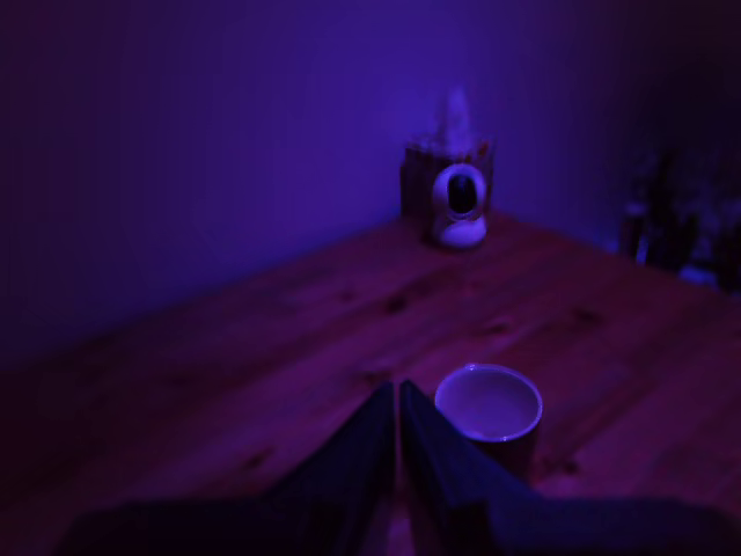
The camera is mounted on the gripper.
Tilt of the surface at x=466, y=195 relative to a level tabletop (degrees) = 81 deg
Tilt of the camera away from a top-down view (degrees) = 59 deg
